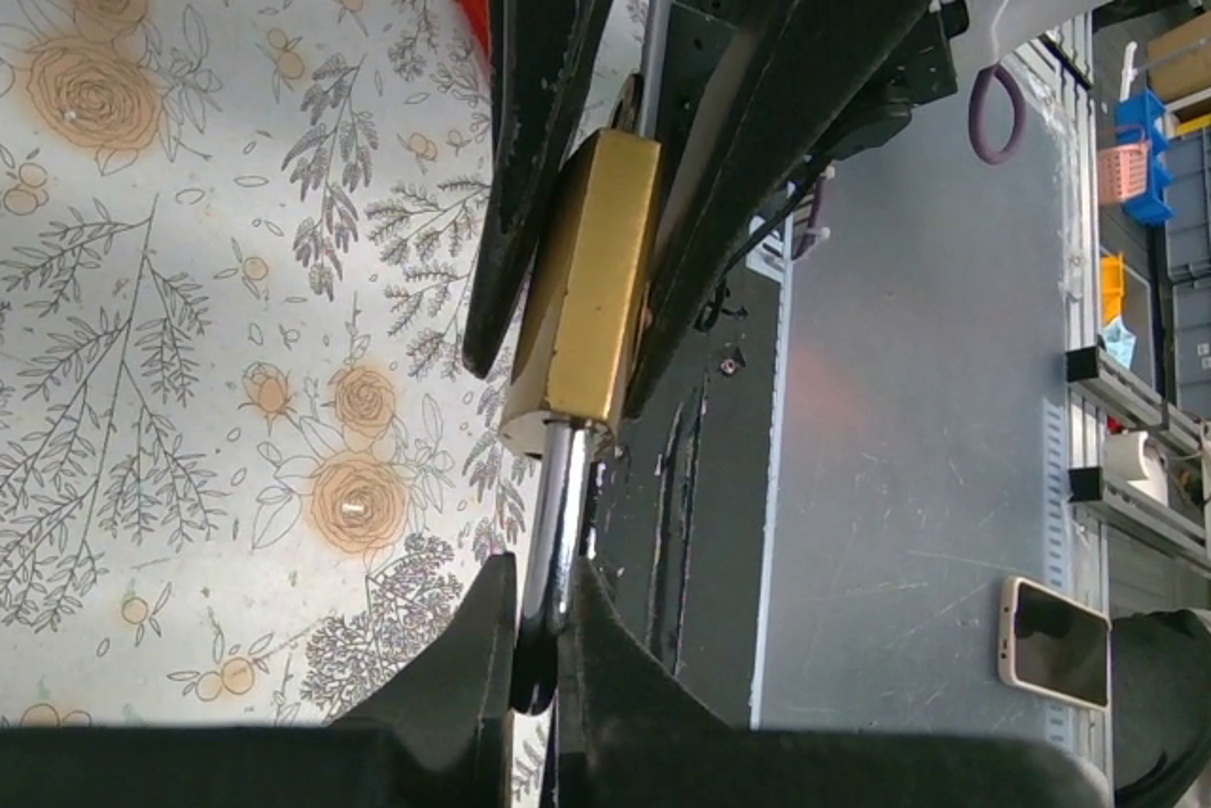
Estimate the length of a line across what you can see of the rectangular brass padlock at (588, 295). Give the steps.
Real size ≈ 1.6 cm
Edges: (531, 284), (642, 307)
Size in the image = √((642 − 531)² + (307 − 284)²) = 113 px
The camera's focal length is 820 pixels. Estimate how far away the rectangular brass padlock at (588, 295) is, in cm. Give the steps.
Depth = focal length × real size ÷ size in the image = 820 × 1.6 ÷ 113 = 11.6 cm
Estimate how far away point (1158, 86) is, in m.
3.19
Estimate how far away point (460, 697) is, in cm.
8.2
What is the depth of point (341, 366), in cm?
32.5
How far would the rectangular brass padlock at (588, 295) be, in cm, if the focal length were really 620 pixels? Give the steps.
Depth = focal length × real size ÷ size in the image = 620 × 1.6 ÷ 113 = 8.8 cm
